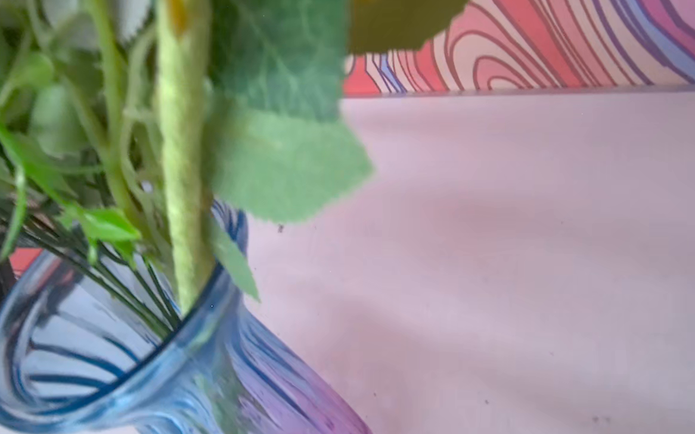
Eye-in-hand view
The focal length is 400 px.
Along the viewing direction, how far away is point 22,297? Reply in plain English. Estimated at 12.2 centimeters.
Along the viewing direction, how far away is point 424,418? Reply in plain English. Estimated at 27.7 centimeters.
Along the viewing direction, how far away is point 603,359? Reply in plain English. Estimated at 28.5 centimeters.
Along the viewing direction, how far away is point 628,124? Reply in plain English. Estimated at 43.1 centimeters.
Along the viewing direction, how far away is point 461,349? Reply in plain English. Estimated at 30.8 centimeters.
